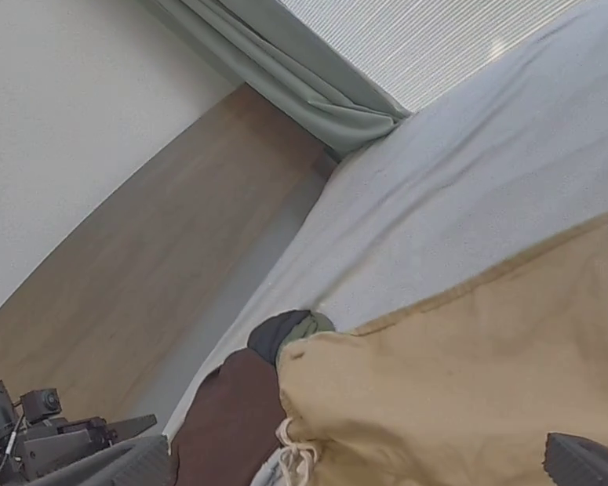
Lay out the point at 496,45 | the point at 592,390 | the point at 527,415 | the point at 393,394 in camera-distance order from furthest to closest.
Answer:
1. the point at 496,45
2. the point at 393,394
3. the point at 527,415
4. the point at 592,390

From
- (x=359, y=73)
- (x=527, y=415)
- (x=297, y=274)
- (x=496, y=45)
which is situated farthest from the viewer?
(x=359, y=73)

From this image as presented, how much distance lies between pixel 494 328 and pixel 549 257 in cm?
8.5

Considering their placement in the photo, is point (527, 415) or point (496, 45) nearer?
point (527, 415)

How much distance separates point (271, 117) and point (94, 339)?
0.931 meters

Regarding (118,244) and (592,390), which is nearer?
(592,390)

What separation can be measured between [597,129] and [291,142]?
114.1cm

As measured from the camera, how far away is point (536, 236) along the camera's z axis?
0.381m

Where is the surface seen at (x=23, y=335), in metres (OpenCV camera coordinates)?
(-0.672, 0.219, 0.871)

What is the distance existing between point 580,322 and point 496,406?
91 millimetres

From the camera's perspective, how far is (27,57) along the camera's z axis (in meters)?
1.080

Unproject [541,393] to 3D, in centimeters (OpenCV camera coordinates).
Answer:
(16.7, 10.9, 25.1)

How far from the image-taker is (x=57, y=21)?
3.802ft

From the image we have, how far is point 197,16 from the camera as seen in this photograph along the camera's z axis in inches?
49.87

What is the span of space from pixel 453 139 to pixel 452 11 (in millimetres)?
547

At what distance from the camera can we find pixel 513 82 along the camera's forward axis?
2.415ft

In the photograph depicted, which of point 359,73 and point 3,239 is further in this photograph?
point 359,73

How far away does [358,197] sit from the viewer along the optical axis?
39.00 inches

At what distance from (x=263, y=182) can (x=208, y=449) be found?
36.81 inches

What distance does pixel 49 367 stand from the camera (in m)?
0.873

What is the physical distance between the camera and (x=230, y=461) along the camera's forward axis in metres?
0.505

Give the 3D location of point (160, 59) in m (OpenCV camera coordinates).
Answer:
(-0.506, -0.628, 1.315)

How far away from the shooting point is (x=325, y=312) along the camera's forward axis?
0.675 m
